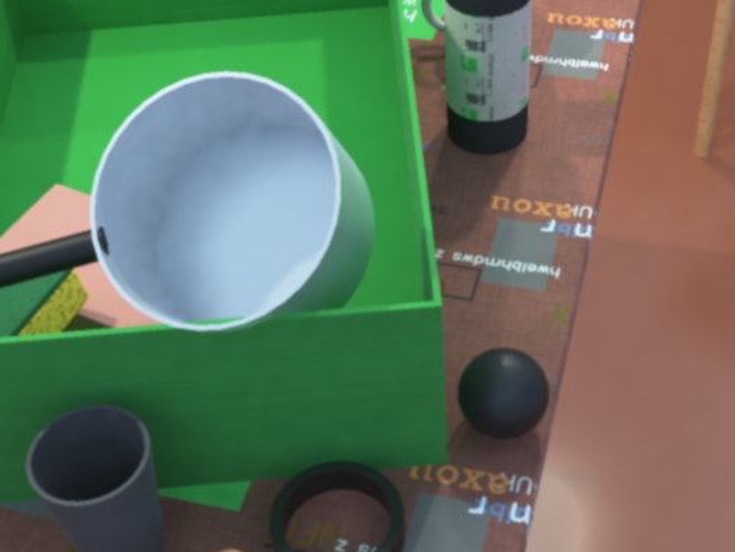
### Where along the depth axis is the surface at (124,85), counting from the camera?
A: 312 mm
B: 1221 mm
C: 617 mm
B

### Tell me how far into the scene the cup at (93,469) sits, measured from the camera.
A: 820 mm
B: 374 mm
A

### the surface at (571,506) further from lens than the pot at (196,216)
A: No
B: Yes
B

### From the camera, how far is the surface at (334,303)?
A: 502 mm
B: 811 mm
B

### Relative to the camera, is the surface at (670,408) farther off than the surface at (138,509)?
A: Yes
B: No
A

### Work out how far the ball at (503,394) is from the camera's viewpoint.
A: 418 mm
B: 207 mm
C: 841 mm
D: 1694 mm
C

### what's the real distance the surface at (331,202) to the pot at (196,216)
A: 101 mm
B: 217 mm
A

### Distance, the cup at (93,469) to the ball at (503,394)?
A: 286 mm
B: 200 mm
A

